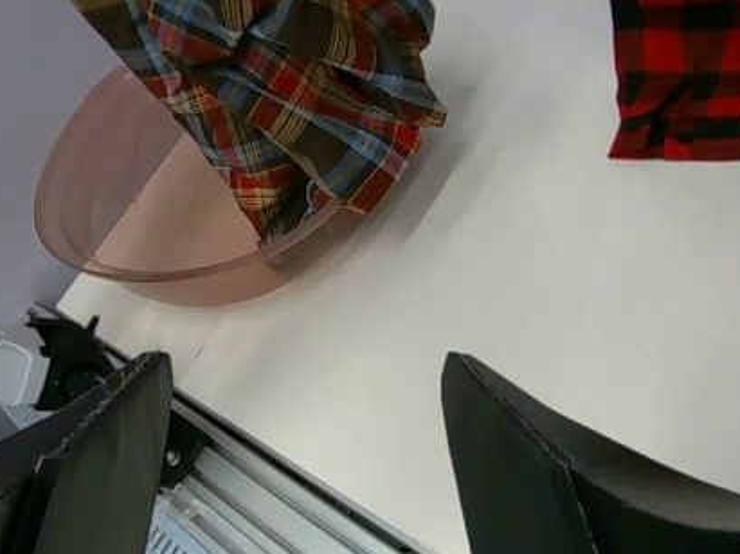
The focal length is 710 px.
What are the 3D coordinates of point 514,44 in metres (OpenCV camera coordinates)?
(0.156, -0.255, 0.779)

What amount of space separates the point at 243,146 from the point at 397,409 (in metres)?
0.282

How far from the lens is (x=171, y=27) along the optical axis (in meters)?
0.526

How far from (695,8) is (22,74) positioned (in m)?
0.728

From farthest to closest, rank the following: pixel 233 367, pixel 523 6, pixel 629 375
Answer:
1. pixel 523 6
2. pixel 233 367
3. pixel 629 375

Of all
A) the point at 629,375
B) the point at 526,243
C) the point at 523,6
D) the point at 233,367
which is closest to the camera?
the point at 629,375

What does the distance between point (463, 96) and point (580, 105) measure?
13.2 centimetres

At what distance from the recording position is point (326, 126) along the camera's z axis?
60.3 centimetres

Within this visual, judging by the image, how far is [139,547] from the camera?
0.121 metres

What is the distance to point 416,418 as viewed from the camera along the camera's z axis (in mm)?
590

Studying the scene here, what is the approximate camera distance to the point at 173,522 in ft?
2.088

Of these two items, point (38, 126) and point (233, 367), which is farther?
point (38, 126)

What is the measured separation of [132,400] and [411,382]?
50.4cm

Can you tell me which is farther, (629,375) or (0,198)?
(0,198)

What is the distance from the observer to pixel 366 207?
2.152 feet

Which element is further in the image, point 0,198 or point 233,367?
point 0,198

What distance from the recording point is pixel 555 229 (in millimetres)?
627

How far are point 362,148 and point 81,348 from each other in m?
0.314

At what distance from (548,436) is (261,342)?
62.7 cm

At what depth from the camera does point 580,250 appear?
0.606m

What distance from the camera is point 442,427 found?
575mm

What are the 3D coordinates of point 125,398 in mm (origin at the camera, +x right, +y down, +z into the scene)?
(-40, 20, 113)

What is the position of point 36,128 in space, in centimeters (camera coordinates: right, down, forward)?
(-42.0, -18.7, 85.1)
